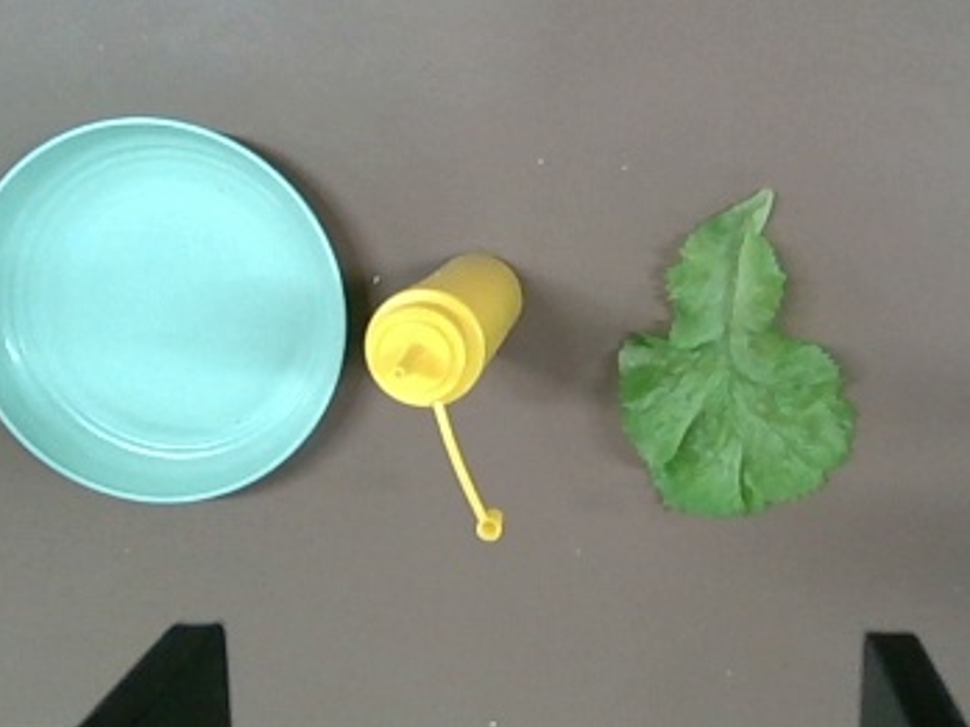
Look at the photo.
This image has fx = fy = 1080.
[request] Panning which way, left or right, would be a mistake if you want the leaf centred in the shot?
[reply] Left
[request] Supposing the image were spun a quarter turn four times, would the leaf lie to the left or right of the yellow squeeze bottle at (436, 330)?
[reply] Right
